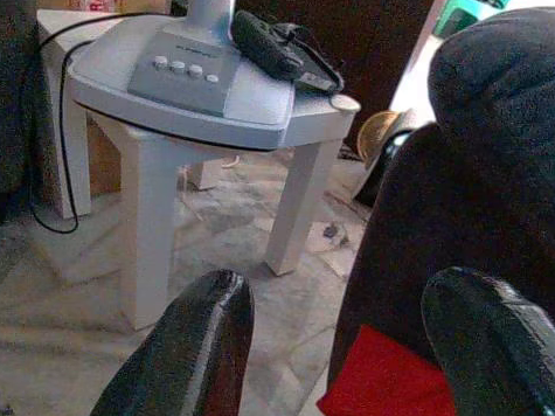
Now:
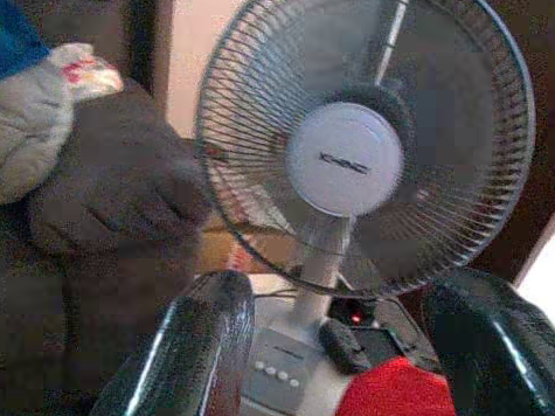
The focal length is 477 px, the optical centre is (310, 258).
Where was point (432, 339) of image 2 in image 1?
on the gripper
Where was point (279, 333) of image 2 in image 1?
[178, 36]
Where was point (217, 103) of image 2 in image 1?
out of view
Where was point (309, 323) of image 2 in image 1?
[213, 21]
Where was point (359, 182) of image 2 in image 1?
out of view
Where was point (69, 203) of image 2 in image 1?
out of view
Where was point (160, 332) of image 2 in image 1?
on the gripper
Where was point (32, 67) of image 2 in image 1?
out of view
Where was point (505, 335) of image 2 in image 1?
on the gripper
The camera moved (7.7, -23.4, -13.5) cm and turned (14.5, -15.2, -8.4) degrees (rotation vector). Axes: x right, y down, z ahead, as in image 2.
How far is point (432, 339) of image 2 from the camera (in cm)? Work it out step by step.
In image 1: it moves with the camera, so can't triangulate
Estimated depth ≈ 10.2 cm
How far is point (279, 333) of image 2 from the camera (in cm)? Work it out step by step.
In image 1: (178, 36)
Lens distortion: small
Corrected for the turn = (178, 36) rotated by (-14.5, 15.2, 8.4) degrees = (335, 168)
Shift in y = 168 - 333 = -165 px
Pixels from centre = 168 - 258 = -90 px
Depth = (focal length * move down - pixels from centre * move ahead) / shift = (477 * (-23.4) - (-90) * (-13.5)) / (-165) = (-11161.8 - 1215) / (-165) = -12376.8 / (-165) = 75.0 cm
